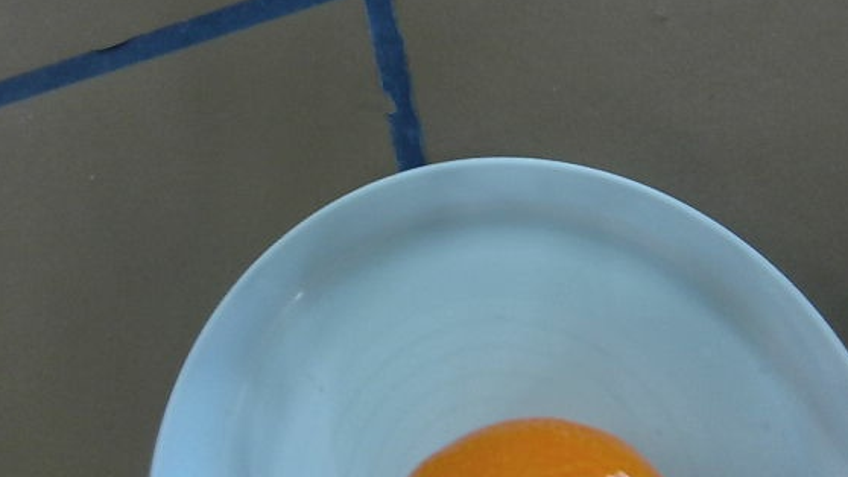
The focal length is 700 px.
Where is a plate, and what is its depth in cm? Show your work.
Pixel: (464, 295)
Opposite edges: (190, 353), (847, 353)
Span in the image = 847 - 190 = 657 px
Real span: about 16.9 cm
Depth = focal length * real span / span in the image = 700 * 16.9 / 657 = 18.0 cm
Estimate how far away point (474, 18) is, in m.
0.217
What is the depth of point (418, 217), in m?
0.199
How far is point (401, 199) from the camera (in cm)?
19.6
